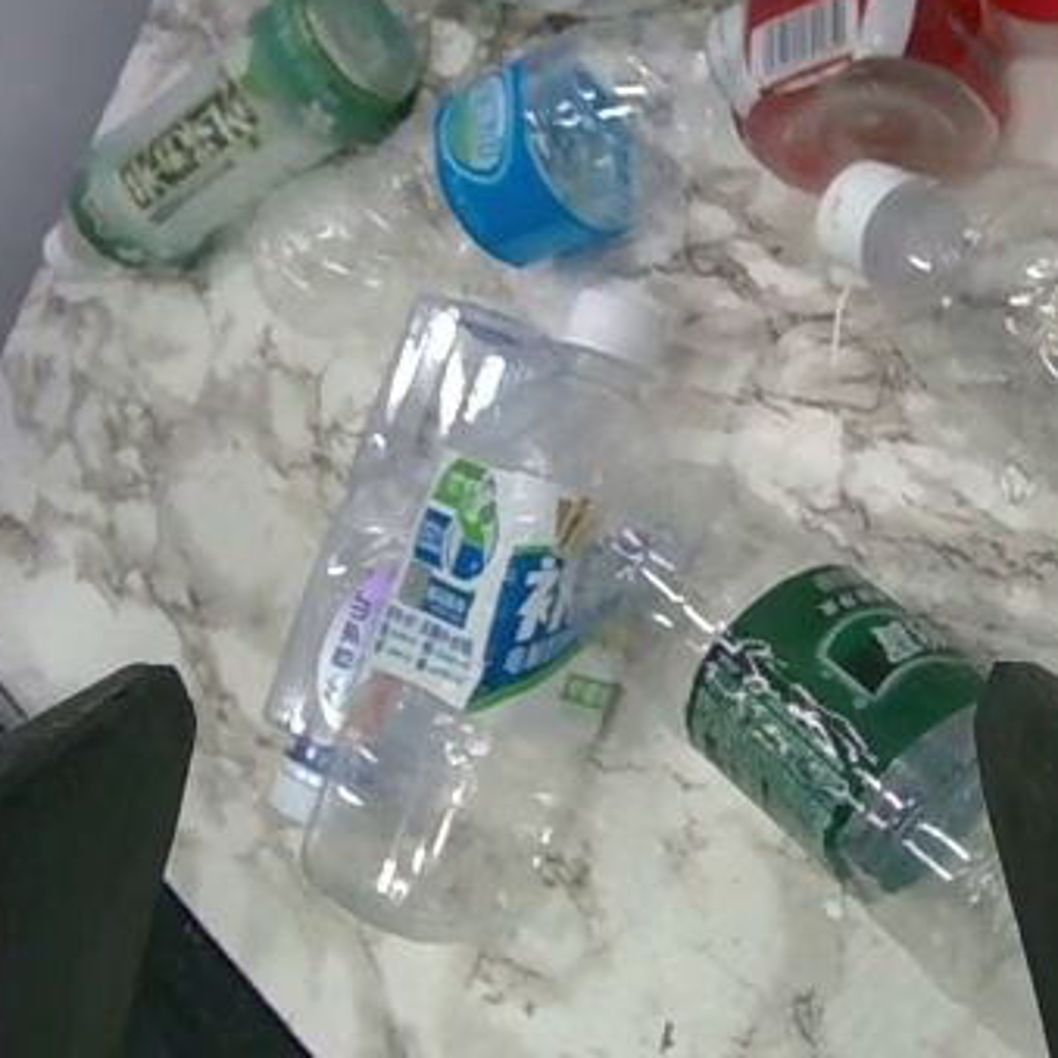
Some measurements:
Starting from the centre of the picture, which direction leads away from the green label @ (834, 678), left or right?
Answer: Left.
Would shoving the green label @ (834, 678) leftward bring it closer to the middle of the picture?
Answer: Yes.
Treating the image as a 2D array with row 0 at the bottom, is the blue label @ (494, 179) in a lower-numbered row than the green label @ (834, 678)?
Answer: No.
